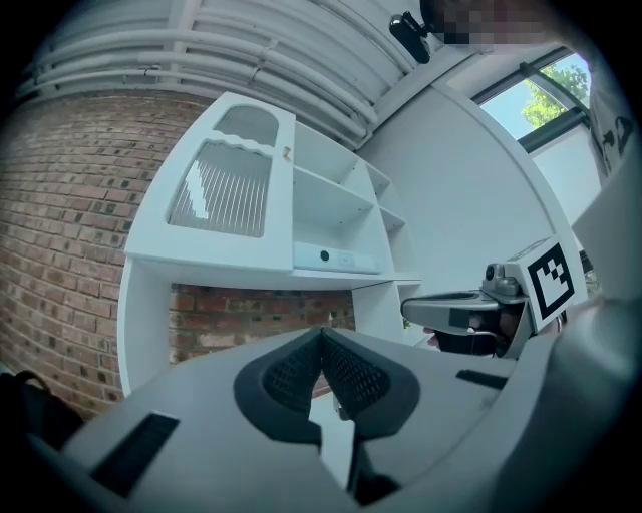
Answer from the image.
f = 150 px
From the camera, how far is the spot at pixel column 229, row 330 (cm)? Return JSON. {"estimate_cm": 46.3}
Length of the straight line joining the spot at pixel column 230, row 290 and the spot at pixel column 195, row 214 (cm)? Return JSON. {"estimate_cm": 36.2}
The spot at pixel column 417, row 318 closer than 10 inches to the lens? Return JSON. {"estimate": true}
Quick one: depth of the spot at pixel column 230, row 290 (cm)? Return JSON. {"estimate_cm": 51.0}
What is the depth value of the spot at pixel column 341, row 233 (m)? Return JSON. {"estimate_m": 0.806}
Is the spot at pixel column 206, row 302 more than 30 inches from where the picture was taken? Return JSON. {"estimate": false}
